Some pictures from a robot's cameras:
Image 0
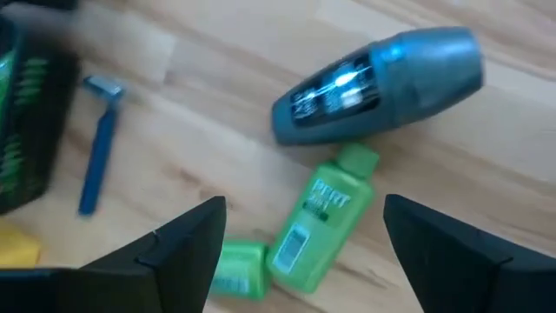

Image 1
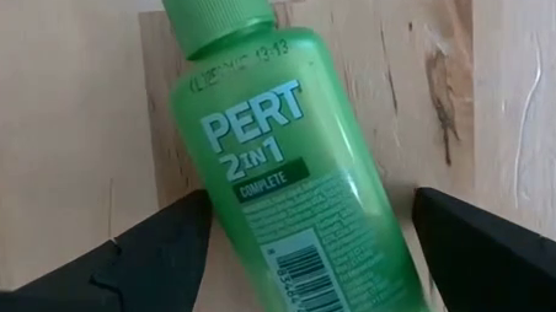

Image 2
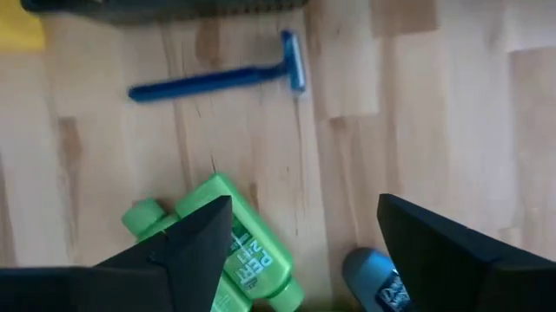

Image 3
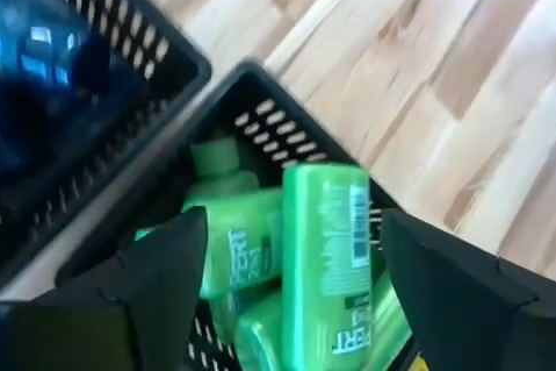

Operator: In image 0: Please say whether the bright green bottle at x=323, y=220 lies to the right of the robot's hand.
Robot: yes
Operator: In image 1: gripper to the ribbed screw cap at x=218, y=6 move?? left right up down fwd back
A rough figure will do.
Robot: Travel 2 centimetres left, 5 centimetres up and 1 centimetre back.
